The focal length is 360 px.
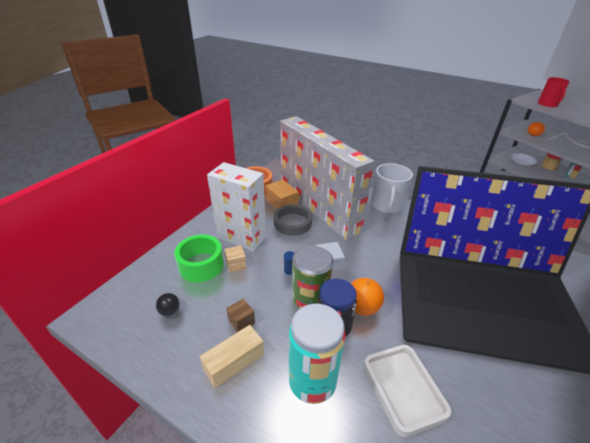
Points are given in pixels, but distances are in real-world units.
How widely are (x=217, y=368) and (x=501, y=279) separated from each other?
0.588m

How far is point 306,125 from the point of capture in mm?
875

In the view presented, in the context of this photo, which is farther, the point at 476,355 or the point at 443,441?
the point at 476,355

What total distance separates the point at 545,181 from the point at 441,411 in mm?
463

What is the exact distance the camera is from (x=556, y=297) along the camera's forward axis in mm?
699

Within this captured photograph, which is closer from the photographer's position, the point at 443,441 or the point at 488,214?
the point at 443,441

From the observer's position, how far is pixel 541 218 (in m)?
0.701

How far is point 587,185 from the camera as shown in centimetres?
66.2

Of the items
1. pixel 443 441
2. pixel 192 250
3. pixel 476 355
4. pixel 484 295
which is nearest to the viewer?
pixel 443 441

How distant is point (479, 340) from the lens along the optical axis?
0.622 m

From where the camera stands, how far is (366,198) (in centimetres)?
79.7

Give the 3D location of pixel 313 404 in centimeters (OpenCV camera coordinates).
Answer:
(2.9, 28.0, 54.3)

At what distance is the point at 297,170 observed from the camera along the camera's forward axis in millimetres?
913

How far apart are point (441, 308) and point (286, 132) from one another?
1.760ft

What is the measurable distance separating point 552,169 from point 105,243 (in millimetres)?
1923

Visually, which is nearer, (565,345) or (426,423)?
(426,423)

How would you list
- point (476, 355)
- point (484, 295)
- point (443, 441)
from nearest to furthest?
point (443, 441)
point (476, 355)
point (484, 295)

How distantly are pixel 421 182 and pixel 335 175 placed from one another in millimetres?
182

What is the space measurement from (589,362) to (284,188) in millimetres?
694

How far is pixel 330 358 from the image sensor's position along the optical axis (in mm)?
465

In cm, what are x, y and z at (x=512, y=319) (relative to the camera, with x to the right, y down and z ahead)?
(40.2, 18.1, 65.8)

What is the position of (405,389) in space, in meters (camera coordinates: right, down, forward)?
(0.175, 0.265, 0.561)

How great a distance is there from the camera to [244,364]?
1.908 feet
